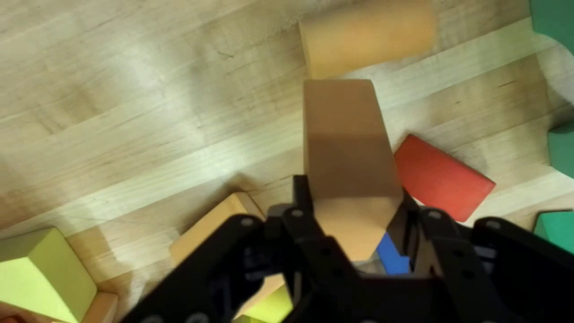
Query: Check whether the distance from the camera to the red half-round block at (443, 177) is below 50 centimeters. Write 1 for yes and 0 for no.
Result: 1
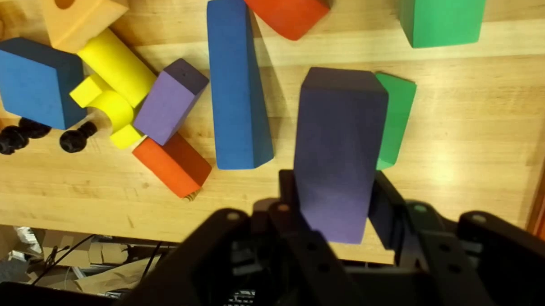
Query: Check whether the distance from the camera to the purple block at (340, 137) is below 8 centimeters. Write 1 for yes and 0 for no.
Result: 0
